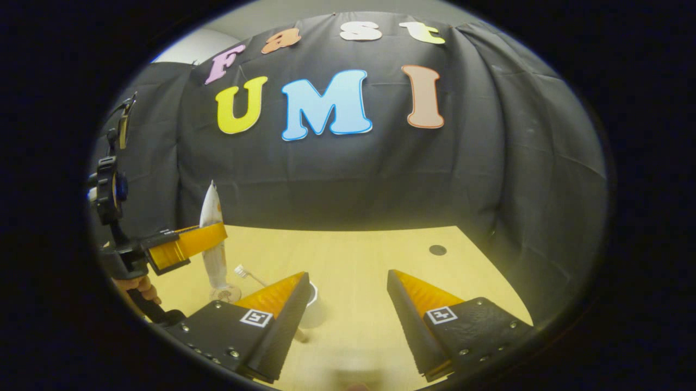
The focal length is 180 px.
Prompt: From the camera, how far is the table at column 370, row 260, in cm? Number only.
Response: 45.4

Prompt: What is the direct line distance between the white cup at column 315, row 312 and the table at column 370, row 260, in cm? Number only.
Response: 22.2

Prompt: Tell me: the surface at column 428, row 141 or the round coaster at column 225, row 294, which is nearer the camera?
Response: round coaster at column 225, row 294

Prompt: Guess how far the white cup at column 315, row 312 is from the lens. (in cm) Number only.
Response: 28.8

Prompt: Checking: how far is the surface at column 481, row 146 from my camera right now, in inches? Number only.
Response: 20.8

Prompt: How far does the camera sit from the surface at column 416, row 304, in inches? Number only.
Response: 3.3

